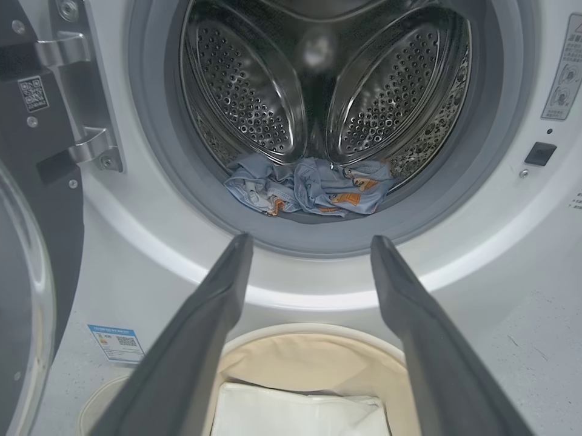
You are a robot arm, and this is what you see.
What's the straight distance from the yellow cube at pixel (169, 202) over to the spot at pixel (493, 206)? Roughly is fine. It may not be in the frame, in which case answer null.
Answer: null
I want the one farther from the camera, the spot at pixel (400, 67) or the spot at pixel (442, 207).
Answer: Probably the spot at pixel (400, 67).
What's the depth of the spot at pixel (505, 304) in this frame? Roughly is fine.
Answer: Somewhere near 0.38 m.
Give the pixel coordinates of the perforated steel drum. It may not be in the frame, in which case answer null.
Answer: (250, 91)
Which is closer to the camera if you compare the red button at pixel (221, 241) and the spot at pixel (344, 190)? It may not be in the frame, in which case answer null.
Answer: null
